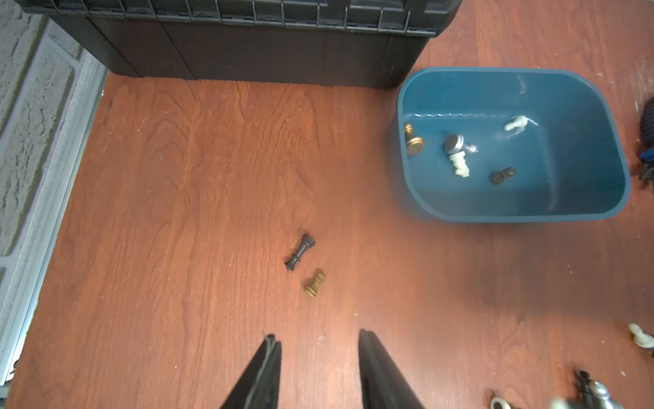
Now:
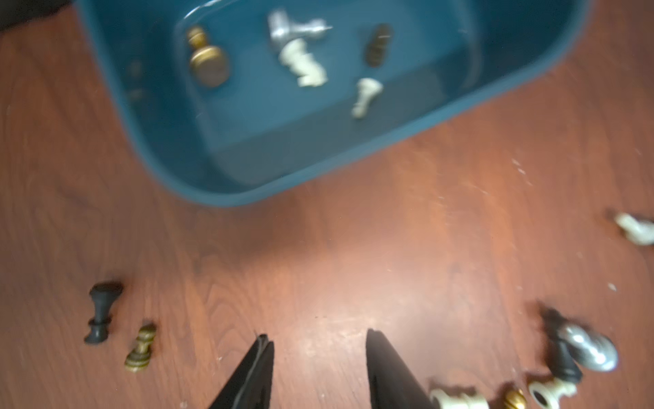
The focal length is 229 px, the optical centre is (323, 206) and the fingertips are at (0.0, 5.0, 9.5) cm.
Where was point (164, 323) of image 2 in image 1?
[329, 276]
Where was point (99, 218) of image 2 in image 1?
[314, 196]
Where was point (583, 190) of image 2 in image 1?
[608, 300]
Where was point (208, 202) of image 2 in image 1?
[421, 204]
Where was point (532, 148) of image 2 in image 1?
[579, 261]
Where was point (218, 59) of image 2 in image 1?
[420, 144]
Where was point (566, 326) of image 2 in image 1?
[595, 381]
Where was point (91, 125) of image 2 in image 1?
[329, 145]
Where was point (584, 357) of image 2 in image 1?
[605, 407]
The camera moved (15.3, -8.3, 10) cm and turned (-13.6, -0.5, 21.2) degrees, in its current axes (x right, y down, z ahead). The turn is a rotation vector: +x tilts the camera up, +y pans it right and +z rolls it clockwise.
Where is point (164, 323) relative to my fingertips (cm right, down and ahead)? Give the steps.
In image 1: (329, 276)
Lens distortion: small
Without the rotation = (329, 276) rotated by (13.6, 0.5, -21.2) degrees = (345, 214)
Disparity in x = 345 - 164 = 181 px
Pixels from centre = 345 - 323 = 22 px
Depth = (focal length * move right - pixels from centre * move ahead) / disparity = (229 * 15.3 - 22 * 10) / 181 = (3503.7 - 220) / 181 = 3283.7 / 181 = 18.1 cm
Right of the camera ~ -12.6 cm
Down from the camera ~ 8.6 cm
From the fingertips = (right, down, depth) - fingertips = (-12.6, 8.6, 18.1) - (0.0, 5.0, 9.5) = (-12.6, 3.6, 8.6) cm
Between the fingers? no
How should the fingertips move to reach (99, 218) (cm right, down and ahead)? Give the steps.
In image 1: (314, 196)
Lens distortion: small
Without the rotation = (314, 196) rotated by (13.6, 0.5, -21.2) degrees = (302, 145)
Disparity in x = 302 - 99 = 203 px
Pixels from centre = 302 - 323 = -21 px
Depth = (focal length * move right - pixels from centre * move ahead) / disparity = (229 * 15.3 - (-21) * 10) / 203 = (3503.7 - (-210)) / 203 = 3713.7 / 203 = 18.3 cm
Right of the camera = (x - centre x) * depth / focal length = (99 - 323) * 18.3 / 229 = -17.9 cm
Down from the camera = (y - centre y) * depth / focal length = (218 - 206) * 18.3 / 229 = 1.0 cm
From the fingertips = (right, down, depth) - fingertips = (-17.9, 1.0, 18.3) - (0.0, 5.0, 9.5) = (-17.9, -4.0, 8.8) cm
Between the fingers? no
